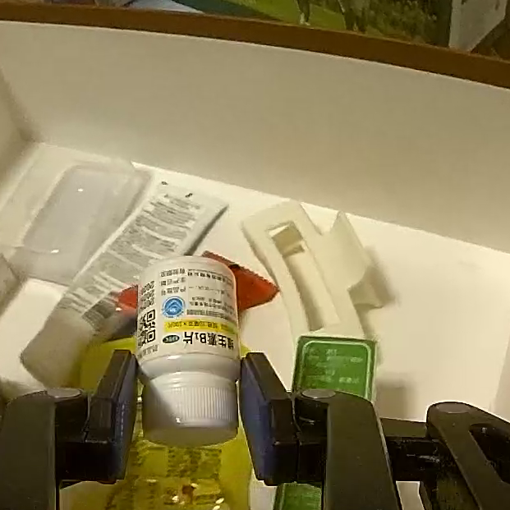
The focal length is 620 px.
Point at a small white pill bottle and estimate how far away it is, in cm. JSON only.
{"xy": [186, 339], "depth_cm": 13.6}
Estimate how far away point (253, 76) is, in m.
0.280
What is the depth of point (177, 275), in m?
0.146
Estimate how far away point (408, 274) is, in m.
0.295
